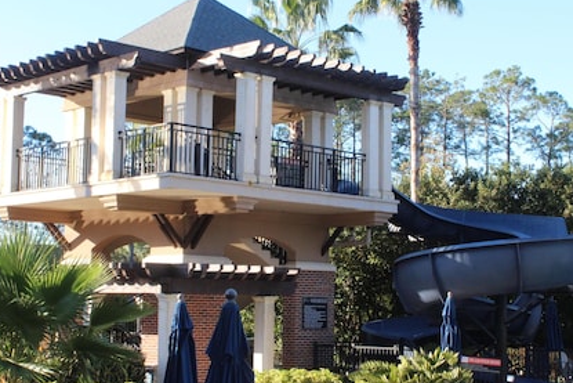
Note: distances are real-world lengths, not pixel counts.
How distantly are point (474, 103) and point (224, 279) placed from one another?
49913 mm

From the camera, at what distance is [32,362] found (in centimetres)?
1038

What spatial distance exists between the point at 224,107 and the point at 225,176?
3.98 m

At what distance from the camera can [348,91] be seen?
73.5 feet

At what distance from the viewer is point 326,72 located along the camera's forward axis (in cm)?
2157

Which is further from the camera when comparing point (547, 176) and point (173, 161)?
point (547, 176)

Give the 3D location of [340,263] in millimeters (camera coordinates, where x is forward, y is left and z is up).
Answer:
(31574, -1718, -2289)

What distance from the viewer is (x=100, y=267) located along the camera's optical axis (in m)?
10.8

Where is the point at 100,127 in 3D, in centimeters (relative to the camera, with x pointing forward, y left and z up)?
(2052, 383, 131)

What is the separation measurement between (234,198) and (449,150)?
50842 mm

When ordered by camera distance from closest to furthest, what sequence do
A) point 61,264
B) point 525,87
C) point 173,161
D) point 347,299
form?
point 61,264 → point 173,161 → point 347,299 → point 525,87

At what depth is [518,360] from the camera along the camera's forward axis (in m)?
25.8

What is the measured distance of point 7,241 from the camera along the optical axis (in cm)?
1072

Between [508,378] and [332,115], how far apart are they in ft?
24.2

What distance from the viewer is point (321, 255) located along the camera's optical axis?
2373 cm

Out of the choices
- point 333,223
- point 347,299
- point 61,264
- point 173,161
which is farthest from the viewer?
point 347,299

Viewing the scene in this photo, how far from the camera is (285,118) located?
84.1 feet

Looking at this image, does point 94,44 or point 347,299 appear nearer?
point 94,44

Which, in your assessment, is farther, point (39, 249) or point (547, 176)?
point (547, 176)

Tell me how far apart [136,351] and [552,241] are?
42.3 feet

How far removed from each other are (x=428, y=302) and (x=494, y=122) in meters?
46.9

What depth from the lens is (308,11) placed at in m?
37.0

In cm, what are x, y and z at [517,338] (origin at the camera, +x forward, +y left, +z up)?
(2457, -575, -365)
